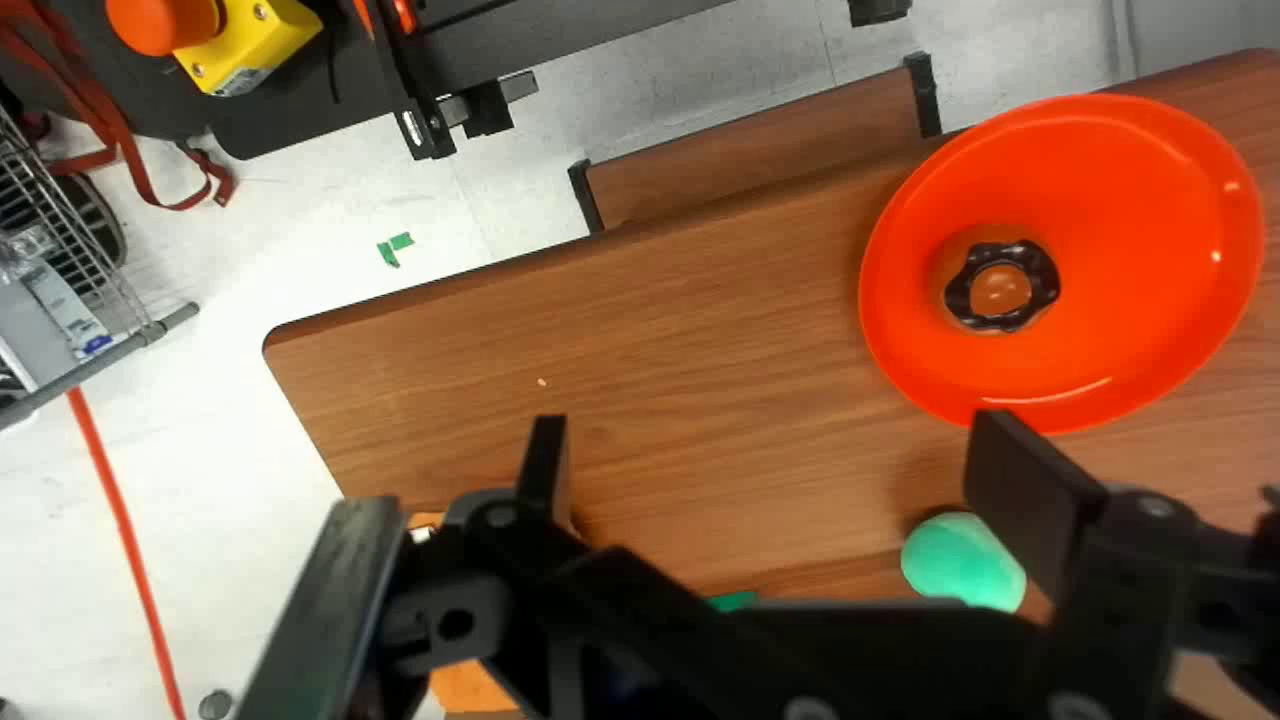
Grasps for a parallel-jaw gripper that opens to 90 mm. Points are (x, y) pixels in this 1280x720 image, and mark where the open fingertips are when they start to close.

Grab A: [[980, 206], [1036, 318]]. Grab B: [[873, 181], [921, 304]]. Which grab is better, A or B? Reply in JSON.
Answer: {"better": "A", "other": "slips"}

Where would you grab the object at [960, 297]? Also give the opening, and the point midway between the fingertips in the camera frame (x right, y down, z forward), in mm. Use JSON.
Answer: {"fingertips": [[919, 316], [1057, 230]], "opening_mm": 79, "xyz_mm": [182, -47, 391]}

